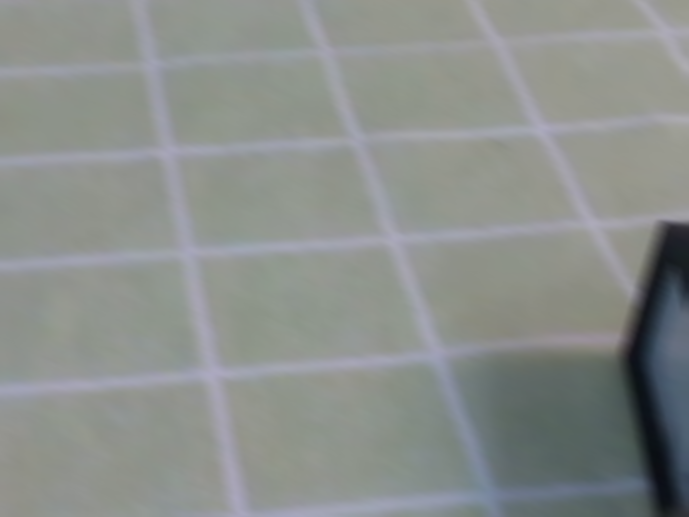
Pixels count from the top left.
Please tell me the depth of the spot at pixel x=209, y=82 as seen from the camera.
38.4 cm.

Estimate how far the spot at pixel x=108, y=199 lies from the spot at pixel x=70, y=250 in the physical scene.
2.0 cm.

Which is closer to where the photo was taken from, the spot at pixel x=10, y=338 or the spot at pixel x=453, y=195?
The spot at pixel x=10, y=338.

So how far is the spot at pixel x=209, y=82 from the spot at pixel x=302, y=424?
12.5 cm.

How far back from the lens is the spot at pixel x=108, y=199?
34.2 cm.

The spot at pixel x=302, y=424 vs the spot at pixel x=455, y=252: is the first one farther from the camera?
No.

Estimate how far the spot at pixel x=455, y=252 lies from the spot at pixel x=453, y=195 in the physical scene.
2.2 cm.

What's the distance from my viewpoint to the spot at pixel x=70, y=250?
32.7 cm.

